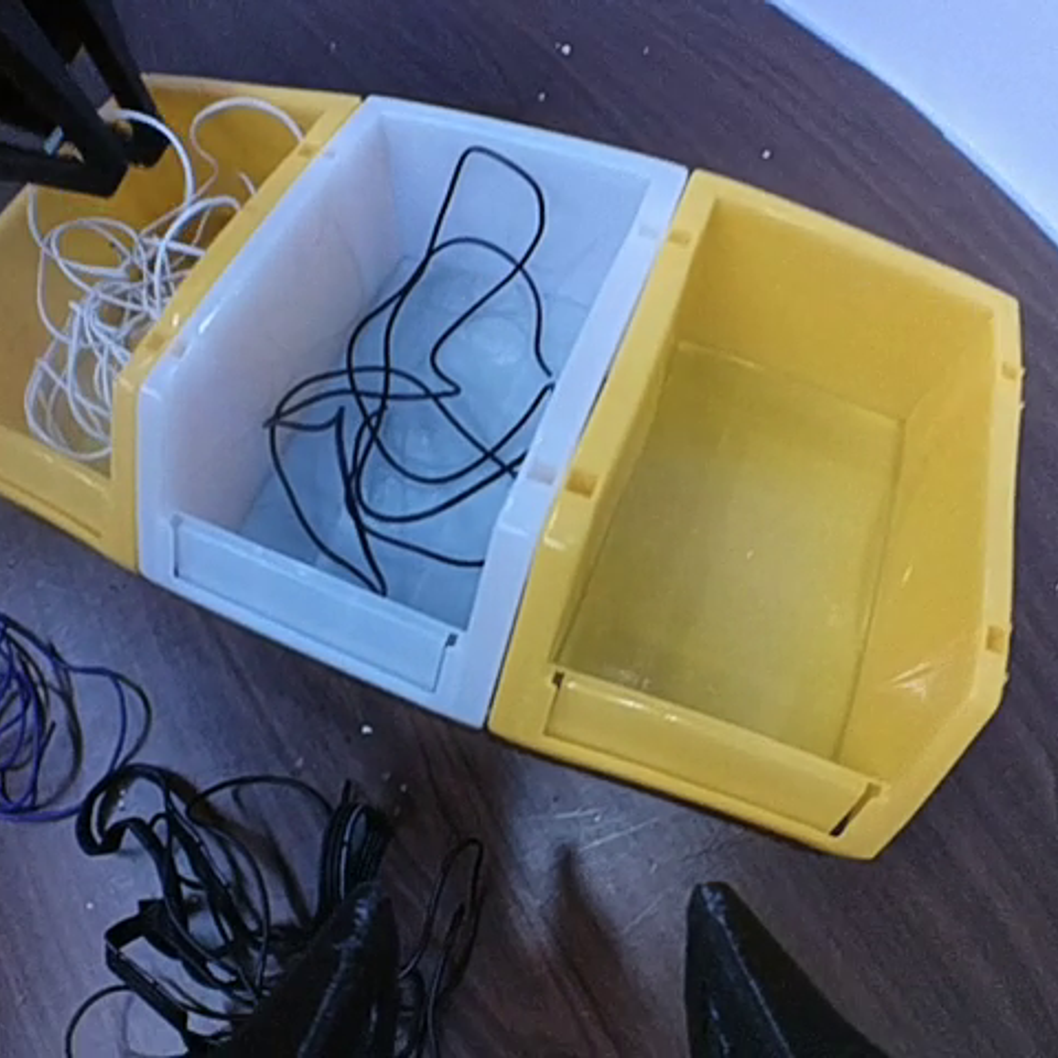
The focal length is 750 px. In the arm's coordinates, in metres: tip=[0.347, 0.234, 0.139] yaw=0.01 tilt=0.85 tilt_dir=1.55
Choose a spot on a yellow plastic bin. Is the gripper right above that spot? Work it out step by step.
Yellow plastic bin: pixel (761, 633)
Where the gripper would land: (530, 885)
Gap right in the image ≈ 0.079 m
Gap up in the image ≈ 0.078 m
Image right, in the arm's axes = (cos(yaw), sin(yaw)) = (cos(0.01), sin(0.01)) = (1.000, 0.010)
Image up, in the arm's axes = (-sin(yaw), cos(yaw)) = (-0.010, 1.000)
Move = gap right * image right + gap up * image up = 0.079 * (1.000, 0.010) + 0.078 * (-0.010, 1.000) = (0.078, 0.079) m
New position = tip + move = (0.347, 0.234) + (0.078, 0.079) = (0.425, 0.313) m
Length of the move = sqrt(0.078^2 + 0.079^2) = 0.111 m
Lined up (within 0.02 m)? 0.111 >= 0.02, so no
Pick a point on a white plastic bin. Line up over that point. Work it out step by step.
White plastic bin: pixel (338, 243)
Where the gripper would land: (530, 885)
Gap right in the image ≈ -0.065 m
Gap up in the image ≈ 0.205 m
Image right, in the arm's axes = (cos(yaw), sin(yaw)) = (cos(0.01), sin(0.01)) = (1.000, 0.010)
Image up, in the arm's axes = (-sin(yaw), cos(yaw)) = (-0.010, 1.000)
Move = gap right * image right + gap up * image up = -0.065 * (1.000, 0.010) + 0.205 * (-0.010, 1.000) = (-0.067, 0.204) m
New position = tip + move = (0.347, 0.234) + (-0.067, 0.204) = (0.280, 0.438) m
Length of the move = sqrt((-0.067)^2 + 0.204^2) = 0.215 m
Lined up to begin with (within 0.02 m)? 0.215 >= 0.02, so no
